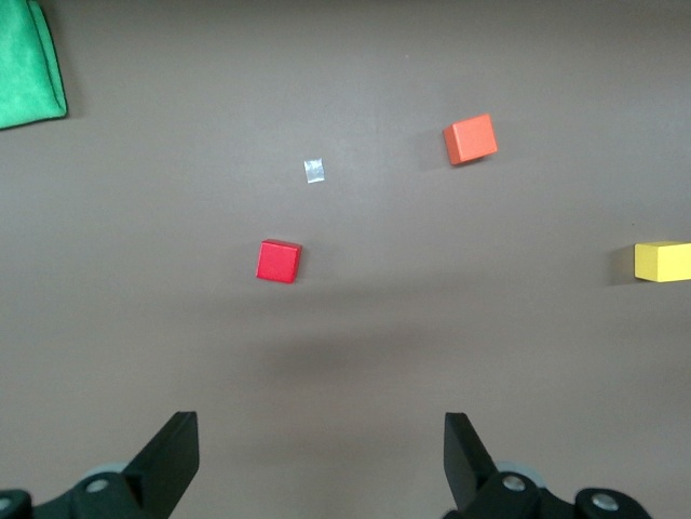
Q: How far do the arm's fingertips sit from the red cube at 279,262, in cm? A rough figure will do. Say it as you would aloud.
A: thirty-nine centimetres
